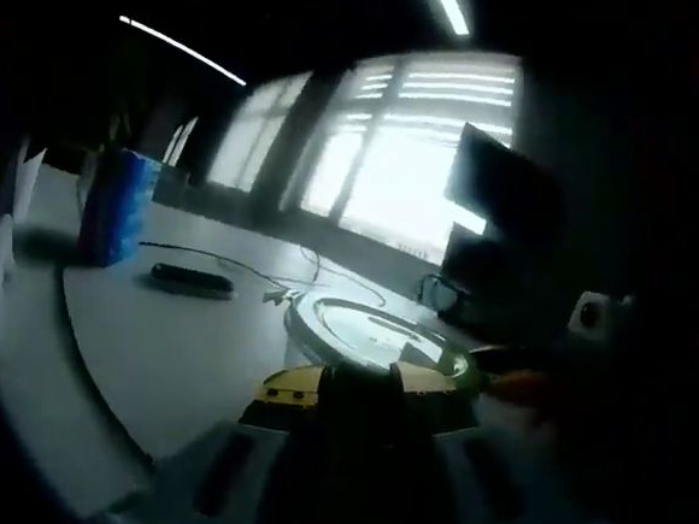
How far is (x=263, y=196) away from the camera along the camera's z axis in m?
2.57

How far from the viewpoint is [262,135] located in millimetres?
2921

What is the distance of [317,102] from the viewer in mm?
2442

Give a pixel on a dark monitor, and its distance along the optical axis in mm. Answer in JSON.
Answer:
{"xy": [498, 192], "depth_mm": 929}

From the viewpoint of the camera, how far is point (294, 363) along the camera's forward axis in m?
0.23

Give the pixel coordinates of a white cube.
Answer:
(594, 312)

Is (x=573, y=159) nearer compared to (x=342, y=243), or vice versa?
(x=573, y=159)

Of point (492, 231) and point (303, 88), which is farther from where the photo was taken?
point (303, 88)

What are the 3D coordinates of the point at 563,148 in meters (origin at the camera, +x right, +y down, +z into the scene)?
(1.235, -0.668, 0.978)

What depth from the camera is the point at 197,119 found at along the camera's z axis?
13.142ft

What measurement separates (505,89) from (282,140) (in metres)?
2.33

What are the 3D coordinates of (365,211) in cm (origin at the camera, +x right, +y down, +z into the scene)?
(11.7, -37.0, 183.6)

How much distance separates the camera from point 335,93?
91.11 inches

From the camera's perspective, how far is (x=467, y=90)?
1.47m

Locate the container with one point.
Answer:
(377, 336)

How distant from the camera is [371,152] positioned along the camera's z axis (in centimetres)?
189.8

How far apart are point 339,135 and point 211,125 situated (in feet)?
12.38

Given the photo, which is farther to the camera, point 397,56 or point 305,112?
point 305,112

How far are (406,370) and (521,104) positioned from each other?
191.3cm

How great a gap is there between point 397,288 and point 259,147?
252.8 centimetres

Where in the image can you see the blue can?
(118, 210)
